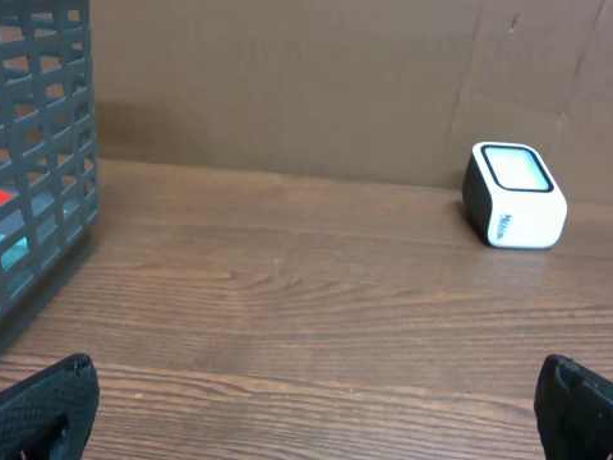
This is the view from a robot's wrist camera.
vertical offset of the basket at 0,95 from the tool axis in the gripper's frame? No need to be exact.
Up by 4 cm.
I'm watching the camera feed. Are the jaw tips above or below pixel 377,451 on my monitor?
Above.
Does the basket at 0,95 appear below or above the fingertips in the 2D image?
Above.
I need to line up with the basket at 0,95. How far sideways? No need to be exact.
Left by 19 cm.
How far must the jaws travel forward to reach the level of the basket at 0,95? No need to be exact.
Around 19 cm.
